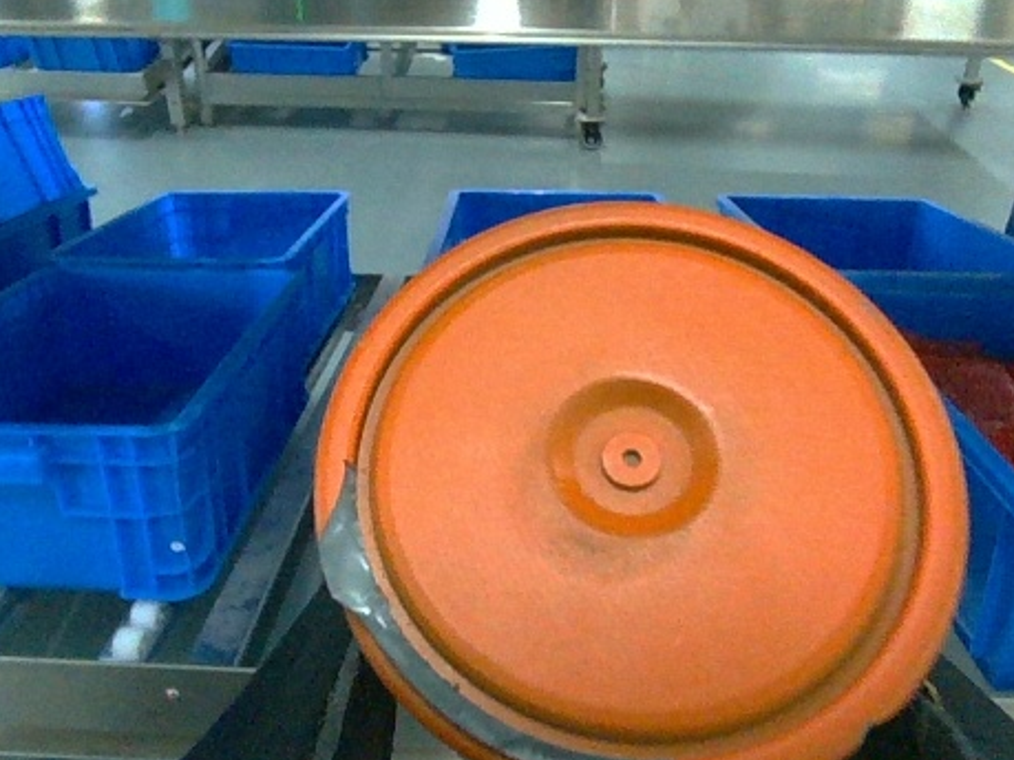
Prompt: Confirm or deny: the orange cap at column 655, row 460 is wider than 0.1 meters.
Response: no

